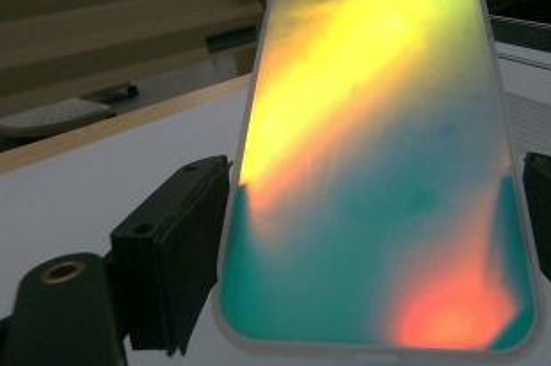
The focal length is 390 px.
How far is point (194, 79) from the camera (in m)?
2.16
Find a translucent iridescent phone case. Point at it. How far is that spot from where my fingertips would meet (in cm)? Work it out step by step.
Where the fingertips would meet: pixel (367, 179), depth ≈ 11.4 cm
Translucent iridescent phone case: pixel (379, 265), depth ≈ 9.0 cm
Forward = object depth − fingertip depth = 9.0 − 11.4 = -2.4 cm
Right of the fingertips ≈ 0.1 cm
Down from the fingertips ≈ 1.8 cm
Total distance = √(forward² + right² + down²) = √((-2.4)² + 0.1² + 1.8²) = 3.0 cm
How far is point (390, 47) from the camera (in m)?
0.13
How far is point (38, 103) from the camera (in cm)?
117.8
